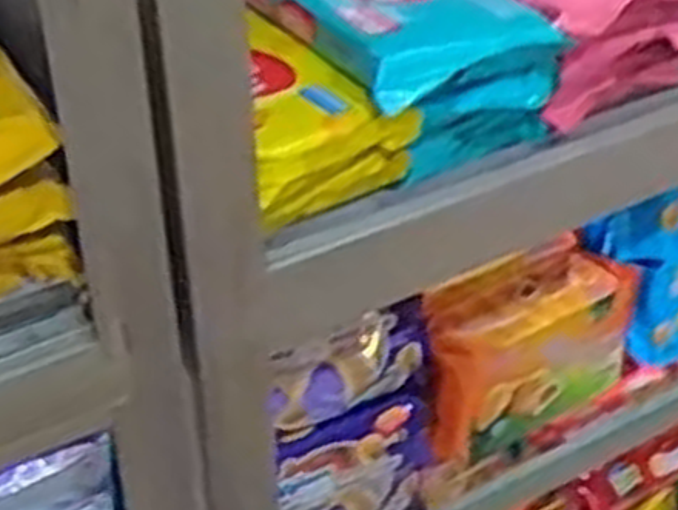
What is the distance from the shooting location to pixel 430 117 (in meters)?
0.550

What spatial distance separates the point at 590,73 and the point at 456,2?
7.6cm

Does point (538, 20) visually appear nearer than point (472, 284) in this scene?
Yes

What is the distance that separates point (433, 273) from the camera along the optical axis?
23.66 inches

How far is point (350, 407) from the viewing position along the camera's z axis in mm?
709

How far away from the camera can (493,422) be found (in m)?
0.803

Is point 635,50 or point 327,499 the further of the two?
point 327,499

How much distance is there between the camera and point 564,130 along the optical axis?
617 mm

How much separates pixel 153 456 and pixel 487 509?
0.923ft

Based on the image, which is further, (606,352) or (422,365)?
(606,352)

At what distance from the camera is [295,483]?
0.700m

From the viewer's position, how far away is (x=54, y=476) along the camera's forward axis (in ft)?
2.211

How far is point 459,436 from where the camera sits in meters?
0.780

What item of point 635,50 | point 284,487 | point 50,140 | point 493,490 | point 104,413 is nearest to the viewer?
point 50,140

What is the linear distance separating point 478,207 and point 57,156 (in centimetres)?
21.4

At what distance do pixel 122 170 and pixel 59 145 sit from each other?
0.027 m

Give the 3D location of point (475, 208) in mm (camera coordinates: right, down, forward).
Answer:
(65, -22, 592)

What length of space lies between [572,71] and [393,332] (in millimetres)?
196

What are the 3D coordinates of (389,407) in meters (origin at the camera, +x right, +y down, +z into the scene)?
(0.030, 0.090, 0.721)

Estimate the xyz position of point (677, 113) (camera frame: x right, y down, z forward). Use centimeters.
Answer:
(17.4, -7.3, 63.8)

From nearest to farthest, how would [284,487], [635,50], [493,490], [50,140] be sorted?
1. [50,140]
2. [635,50]
3. [284,487]
4. [493,490]

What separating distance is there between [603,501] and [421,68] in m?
0.659

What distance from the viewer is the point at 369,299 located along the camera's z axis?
58.9 centimetres
